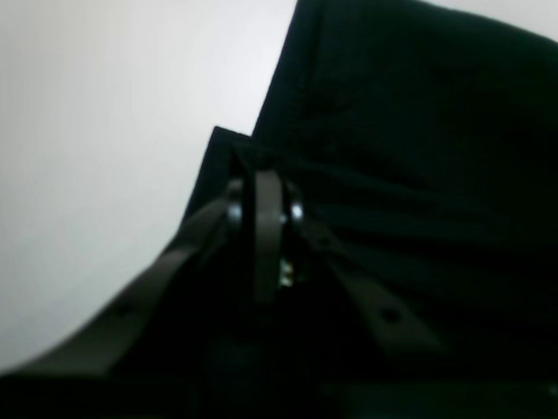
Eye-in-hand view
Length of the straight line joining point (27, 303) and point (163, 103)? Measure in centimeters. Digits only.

10.1

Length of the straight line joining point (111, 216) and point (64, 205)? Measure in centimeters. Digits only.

2.1

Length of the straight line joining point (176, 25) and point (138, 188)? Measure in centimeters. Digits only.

7.4

